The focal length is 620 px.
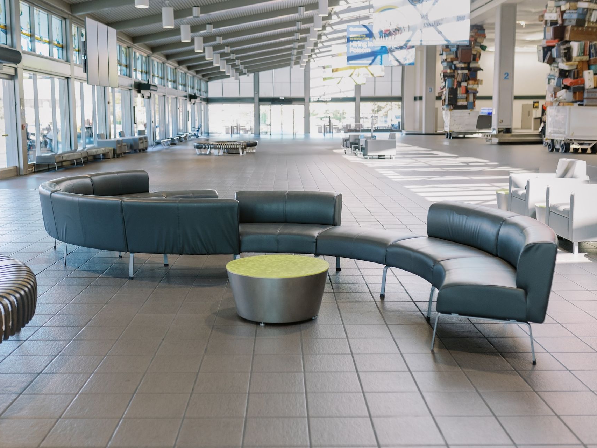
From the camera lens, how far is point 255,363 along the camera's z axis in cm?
337

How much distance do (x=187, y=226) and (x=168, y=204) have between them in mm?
234

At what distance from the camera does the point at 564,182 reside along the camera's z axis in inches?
273

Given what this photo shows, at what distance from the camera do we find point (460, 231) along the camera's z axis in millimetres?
4608

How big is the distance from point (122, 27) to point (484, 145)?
14.0 meters

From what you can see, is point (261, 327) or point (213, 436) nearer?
point (213, 436)

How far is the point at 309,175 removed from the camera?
13.2m

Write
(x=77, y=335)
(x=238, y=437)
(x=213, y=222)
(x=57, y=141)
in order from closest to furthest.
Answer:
1. (x=238, y=437)
2. (x=77, y=335)
3. (x=213, y=222)
4. (x=57, y=141)

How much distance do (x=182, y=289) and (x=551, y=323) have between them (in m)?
2.67

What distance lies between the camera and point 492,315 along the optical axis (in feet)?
11.2

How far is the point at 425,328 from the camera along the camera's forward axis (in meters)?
3.94

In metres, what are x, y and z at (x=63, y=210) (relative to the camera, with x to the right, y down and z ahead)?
(-2.06, -0.12, 5.43)

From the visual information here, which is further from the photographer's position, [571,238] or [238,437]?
[571,238]

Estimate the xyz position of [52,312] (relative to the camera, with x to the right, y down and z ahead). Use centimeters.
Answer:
(-169, 61, 426)

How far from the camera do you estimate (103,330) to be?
3902mm

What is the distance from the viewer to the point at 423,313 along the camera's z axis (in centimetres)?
424

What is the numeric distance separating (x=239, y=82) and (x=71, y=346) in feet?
130

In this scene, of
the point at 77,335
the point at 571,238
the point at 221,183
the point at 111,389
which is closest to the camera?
the point at 111,389

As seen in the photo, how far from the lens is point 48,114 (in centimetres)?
1569

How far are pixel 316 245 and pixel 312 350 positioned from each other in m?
1.61

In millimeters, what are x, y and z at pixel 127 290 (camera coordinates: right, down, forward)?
(-1326, 516, 4805)

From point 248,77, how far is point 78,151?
2685 cm

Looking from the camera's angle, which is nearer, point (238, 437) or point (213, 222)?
point (238, 437)
